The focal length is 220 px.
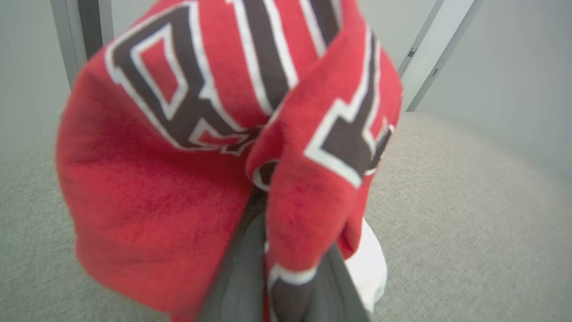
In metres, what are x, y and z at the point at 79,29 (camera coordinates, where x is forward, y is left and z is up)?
(0.343, 0.343, 0.218)

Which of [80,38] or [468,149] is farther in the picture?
[468,149]

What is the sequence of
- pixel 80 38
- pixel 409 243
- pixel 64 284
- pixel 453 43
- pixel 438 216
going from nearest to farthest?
pixel 64 284 < pixel 409 243 < pixel 438 216 < pixel 80 38 < pixel 453 43

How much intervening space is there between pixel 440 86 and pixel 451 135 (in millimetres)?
592

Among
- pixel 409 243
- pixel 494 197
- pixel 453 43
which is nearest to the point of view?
pixel 409 243

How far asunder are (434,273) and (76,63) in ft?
1.924

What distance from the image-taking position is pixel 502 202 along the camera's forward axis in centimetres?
29.7

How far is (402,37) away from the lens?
0.862m

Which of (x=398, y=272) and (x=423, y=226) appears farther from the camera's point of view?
(x=423, y=226)

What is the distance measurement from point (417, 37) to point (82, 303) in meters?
1.234

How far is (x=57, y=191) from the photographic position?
15.1 cm

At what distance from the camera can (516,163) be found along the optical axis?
0.472 m

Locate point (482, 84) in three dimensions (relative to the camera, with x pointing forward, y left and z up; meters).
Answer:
(0.786, -0.747, 0.281)

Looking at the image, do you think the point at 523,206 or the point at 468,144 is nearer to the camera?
the point at 523,206

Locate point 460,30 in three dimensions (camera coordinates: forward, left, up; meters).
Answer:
(0.856, -0.724, 0.531)

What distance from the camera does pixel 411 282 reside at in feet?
0.514

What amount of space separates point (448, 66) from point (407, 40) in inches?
8.28

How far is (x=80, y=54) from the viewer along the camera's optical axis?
36.2 cm

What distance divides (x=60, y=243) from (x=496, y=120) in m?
1.122

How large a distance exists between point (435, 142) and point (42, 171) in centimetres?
55.3

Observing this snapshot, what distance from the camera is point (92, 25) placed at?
35.0 cm

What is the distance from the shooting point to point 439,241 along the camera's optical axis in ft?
0.652

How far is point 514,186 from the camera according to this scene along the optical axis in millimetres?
361
